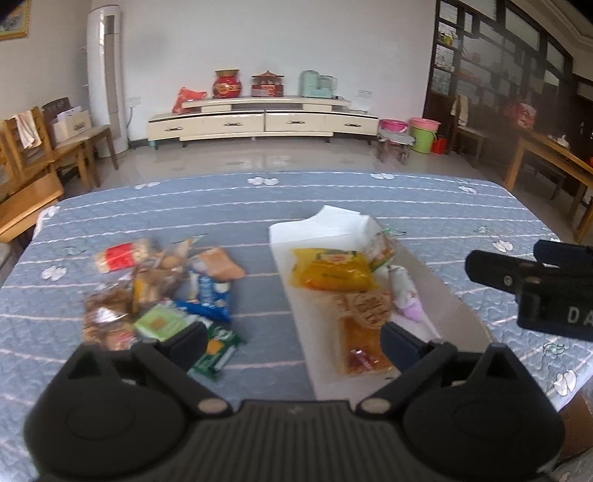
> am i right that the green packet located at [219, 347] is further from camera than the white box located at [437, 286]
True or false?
False
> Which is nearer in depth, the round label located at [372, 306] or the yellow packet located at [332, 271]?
round label
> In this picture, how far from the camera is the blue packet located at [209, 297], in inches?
10.9
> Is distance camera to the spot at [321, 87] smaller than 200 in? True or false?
True
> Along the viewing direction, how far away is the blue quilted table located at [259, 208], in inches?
18.3
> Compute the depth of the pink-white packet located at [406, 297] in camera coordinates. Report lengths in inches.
10.6
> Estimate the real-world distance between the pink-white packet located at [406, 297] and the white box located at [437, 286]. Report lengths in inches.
2.0
